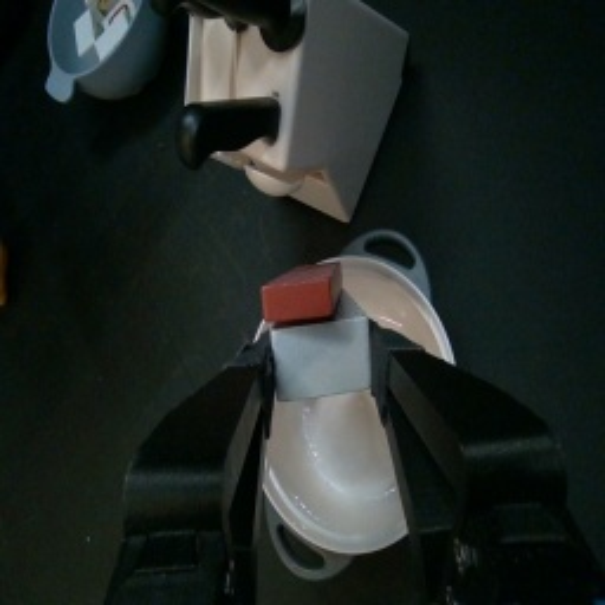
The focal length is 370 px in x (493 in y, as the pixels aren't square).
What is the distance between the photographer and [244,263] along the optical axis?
26.8 cm

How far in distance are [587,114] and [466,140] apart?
0.208 feet

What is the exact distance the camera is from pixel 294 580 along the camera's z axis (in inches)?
8.84

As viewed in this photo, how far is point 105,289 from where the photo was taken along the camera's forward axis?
0.311 meters

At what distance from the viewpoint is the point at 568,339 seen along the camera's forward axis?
0.193m

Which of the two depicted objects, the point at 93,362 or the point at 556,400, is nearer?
the point at 556,400

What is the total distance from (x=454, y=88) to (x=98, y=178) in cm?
30.6

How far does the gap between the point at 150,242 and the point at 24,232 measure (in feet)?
0.531

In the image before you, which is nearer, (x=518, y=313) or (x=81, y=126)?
(x=518, y=313)

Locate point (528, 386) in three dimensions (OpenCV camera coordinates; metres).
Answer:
(0.119, 0.034, 0.196)

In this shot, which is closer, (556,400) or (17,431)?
(556,400)

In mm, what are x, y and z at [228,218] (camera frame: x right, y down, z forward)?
(-58, -46, 280)

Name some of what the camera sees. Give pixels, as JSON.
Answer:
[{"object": "pot", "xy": [358, 485]}, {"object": "salmon sushi", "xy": [301, 298]}]

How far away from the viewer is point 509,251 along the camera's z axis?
21.0 cm

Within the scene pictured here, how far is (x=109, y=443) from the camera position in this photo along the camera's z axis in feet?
0.925

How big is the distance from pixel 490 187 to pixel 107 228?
0.302m

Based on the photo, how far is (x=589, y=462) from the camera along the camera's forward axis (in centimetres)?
18.0

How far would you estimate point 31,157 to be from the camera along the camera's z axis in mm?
381
